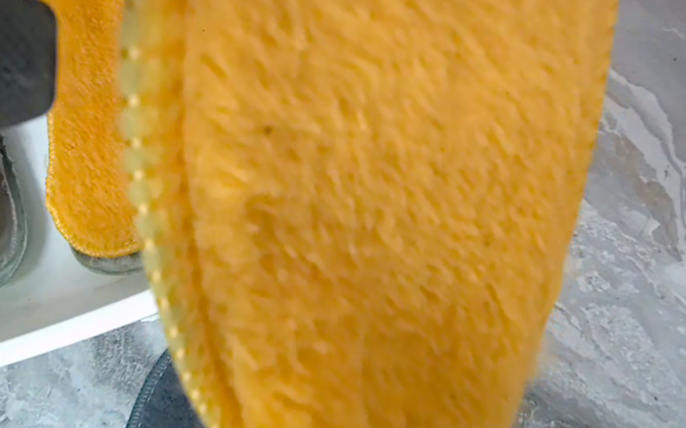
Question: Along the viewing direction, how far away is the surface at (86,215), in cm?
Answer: 25

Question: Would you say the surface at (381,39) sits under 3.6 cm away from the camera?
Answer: nope

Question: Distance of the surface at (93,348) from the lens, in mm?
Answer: 271

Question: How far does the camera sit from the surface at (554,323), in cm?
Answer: 23

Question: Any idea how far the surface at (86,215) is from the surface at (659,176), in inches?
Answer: 9

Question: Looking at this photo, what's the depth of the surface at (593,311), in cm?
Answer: 23

